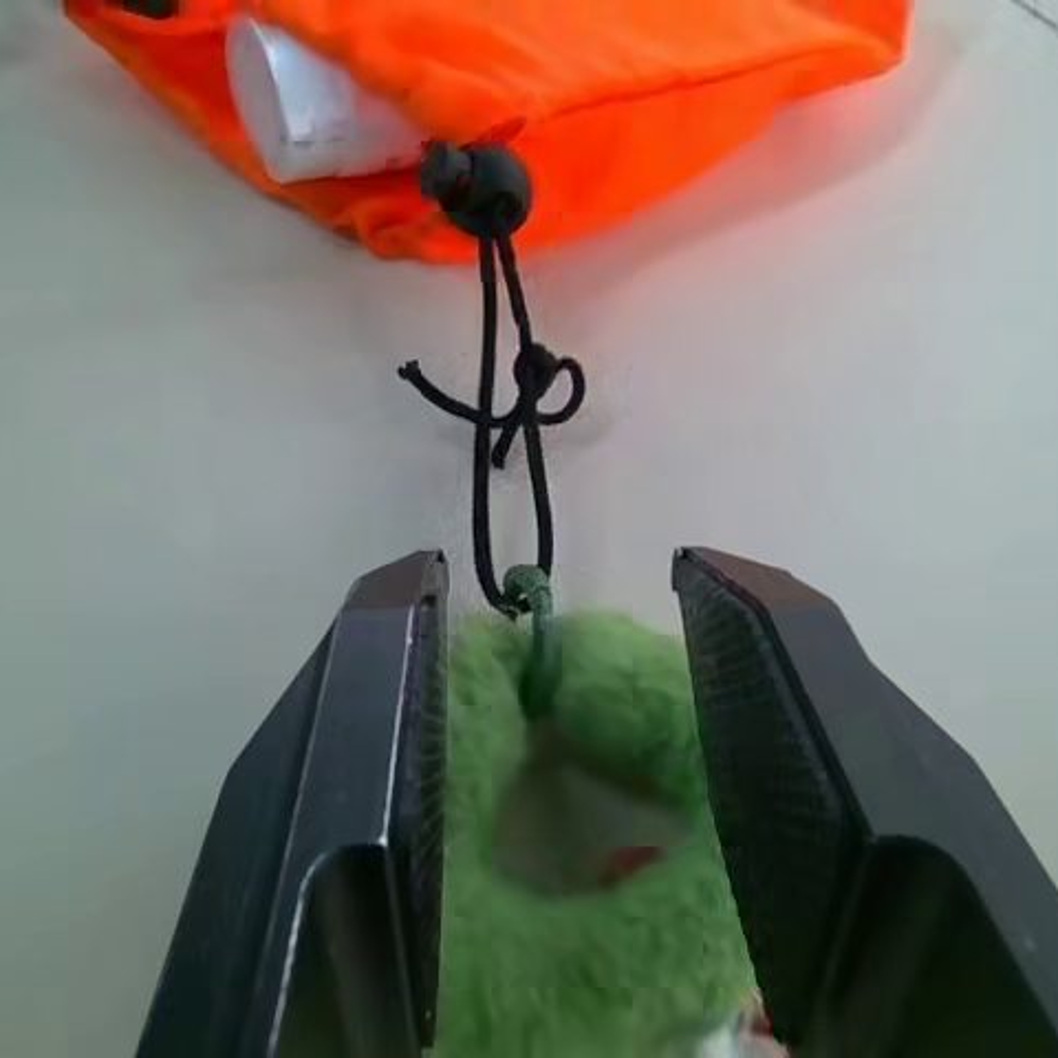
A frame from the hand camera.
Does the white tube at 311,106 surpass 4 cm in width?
No.
